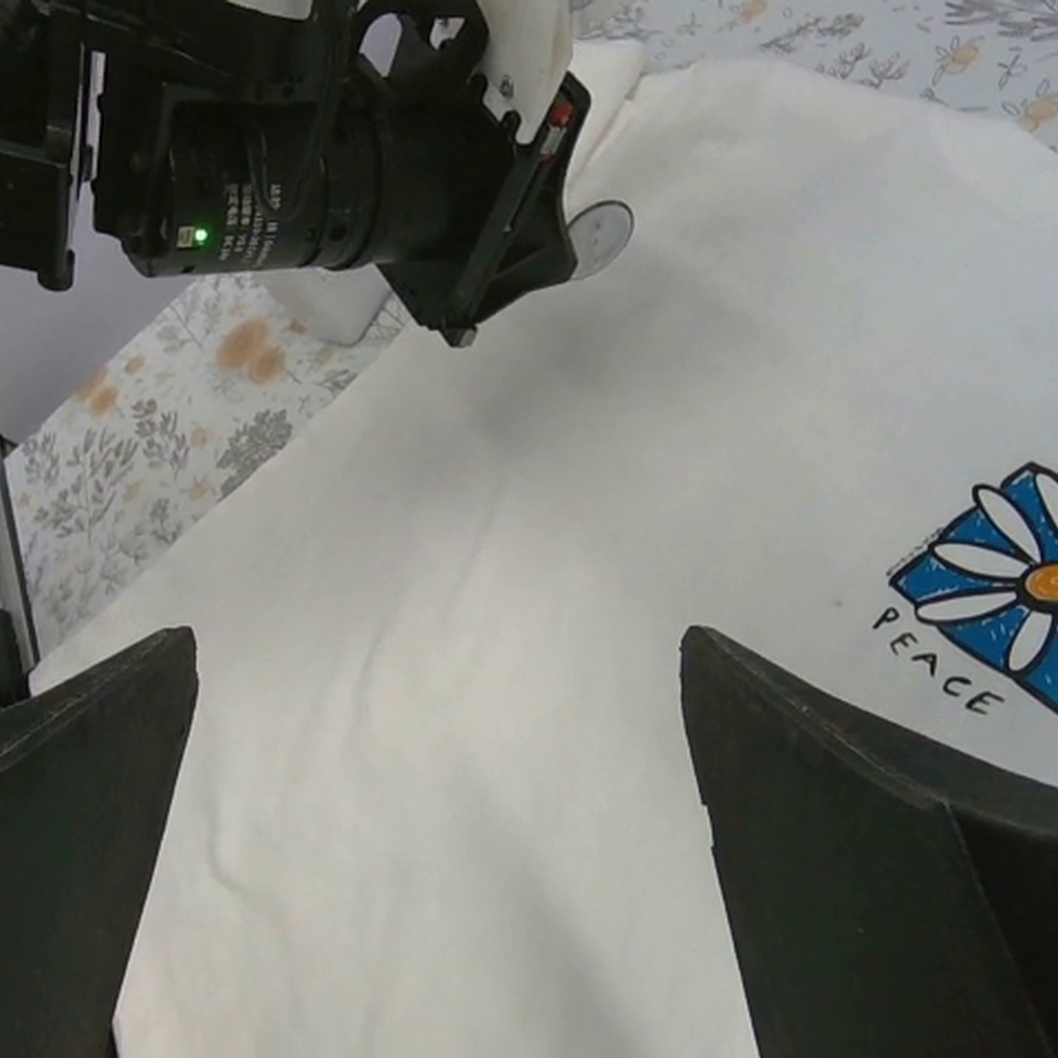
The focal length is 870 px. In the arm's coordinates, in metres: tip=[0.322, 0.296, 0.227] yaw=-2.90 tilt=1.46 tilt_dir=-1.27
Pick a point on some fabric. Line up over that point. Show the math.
Fabric: pixel (871, 314)
Spot straight below the gripper: (725, 877)
Gap right in the picture ≈ 0.103 m
Gap up in the picture ≈ 0.220 m
Picture right, in the arm's axes = (cos(yaw), sin(yaw)) = (cos(-2.90), sin(-2.90)) = (-0.971, -0.239)
Picture up, in the arm's axes = (-sin(yaw), cos(yaw)) = (0.239, -0.971)
Move = gap right · picture right + gap up · picture up = 0.103 · (-0.971, -0.239) + 0.220 · (0.239, -0.971) = (-0.047, -0.238) m
Target = tip + move = (0.322, 0.296) + (-0.047, -0.238) = (0.275, 0.058) m
Distance to move = √((-0.047)² + (-0.238)²) = 0.243 m
Lined up to begin with (within 0.02 m)? 0.243 ≥ 0.02, so no
